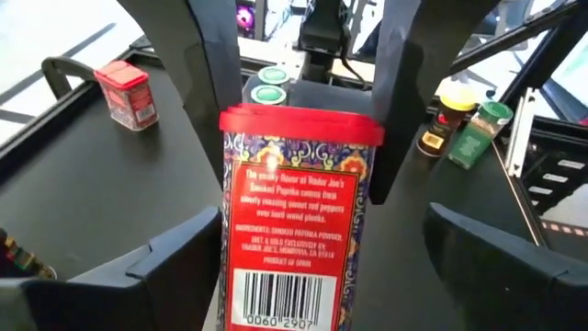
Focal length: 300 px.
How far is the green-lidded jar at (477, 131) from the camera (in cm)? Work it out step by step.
Physical size ≈ 4.9 cm
Edges: (468, 124), (490, 142)
Size in the image = √((490 - 468)² + (142 - 124)²) = 28 px
Depth = focal length × physical size / size in the image = 300 × 4.9 / 28 = 52.5 cm
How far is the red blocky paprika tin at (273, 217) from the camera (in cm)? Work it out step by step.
Physical size ≈ 3.7 cm
Edges: (223, 217), (362, 219)
Size in the image = √((362 - 223)² + (219 - 217)²) = 139 px
Depth = focal length × physical size / size in the image = 300 × 3.7 / 139 = 8.0 cm
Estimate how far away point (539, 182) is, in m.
0.723
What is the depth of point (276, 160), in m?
0.075
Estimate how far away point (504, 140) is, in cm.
64.4
